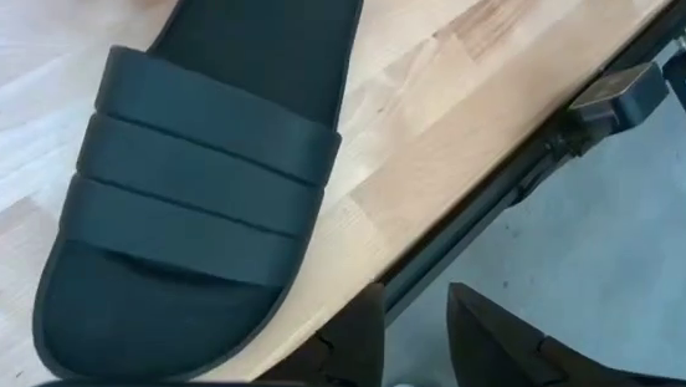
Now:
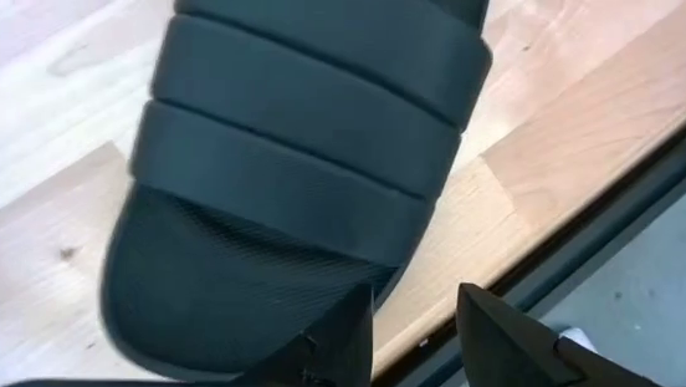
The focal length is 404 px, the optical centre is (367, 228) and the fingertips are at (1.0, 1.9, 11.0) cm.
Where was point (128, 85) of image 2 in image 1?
[40, 147]
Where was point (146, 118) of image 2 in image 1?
[74, 190]
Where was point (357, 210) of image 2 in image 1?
[246, 251]
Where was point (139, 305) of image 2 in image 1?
[73, 331]
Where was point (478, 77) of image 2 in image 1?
[327, 154]
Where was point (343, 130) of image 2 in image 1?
[232, 195]
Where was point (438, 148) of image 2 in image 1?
[303, 203]
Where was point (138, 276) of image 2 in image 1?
[68, 312]
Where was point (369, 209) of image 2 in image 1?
[257, 248]
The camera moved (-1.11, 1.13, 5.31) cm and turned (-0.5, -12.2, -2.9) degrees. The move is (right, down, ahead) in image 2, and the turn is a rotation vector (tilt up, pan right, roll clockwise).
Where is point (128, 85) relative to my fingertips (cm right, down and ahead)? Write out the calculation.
Same point in image 1: (40, 147)
Lens distortion: small
Without the rotation = (40, 147) rotated by (0.5, 12.2, 2.9) degrees = (166, 142)
Parallax in y = 142 - 85 = 57 px
Pixels from centre = 142 - 228 = -86 px
Depth = (focal length * move down - pixels from centre * move ahead) / parallax = (404 * 1.13 - (-86) * 5.31) / 57 = (456.52 - (-456.66)) / 57 = 913.18 / 57 = 16.0 cm
Right of the camera = (x - centre x) * depth / focal length = (128 - 367) * 16.0 / 404 = -9.5 cm
Down from the camera = (y - centre y) * depth / focal length = (85 - 228) * 16.0 / 404 = -5.7 cm
From the fingertips = (right, down, depth) - fingertips = (-9.5, -5.7, 16.0) - (1.0, 1.9, 11.0) = (-10.5, -7.6, 5.0) cm
Between the fingers? no
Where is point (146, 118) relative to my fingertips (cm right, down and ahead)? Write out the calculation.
Same point in image 1: (74, 190)
Lens distortion: small
Without the rotation = (74, 190) rotated by (0.5, 12.2, 2.9) degrees = (191, 180)
Parallax in y = 180 - 118 = 62 px
Pixels from centre = 180 - 228 = -48 px
Depth = (focal length * move down - pixels from centre * move ahead) / parallax = (404 * 1.13 - (-48) * 5.31) / 62 = (456.52 - (-254.88)) / 62 = 711.4 / 62 = 11.5 cm
Right of the camera = (x - centre x) * depth / focal length = (146 - 367) * 11.5 / 404 = -6.3 cm
Down from the camera = (y - centre y) * depth / focal length = (118 - 228) * 11.5 / 404 = -3.1 cm
From the fingertips = (right, down, depth) - fingertips = (-6.3, -3.1, 11.5) - (1.0, 1.9, 11.0) = (-7.3, -5.0, 0.5) cm
Between the fingers? no
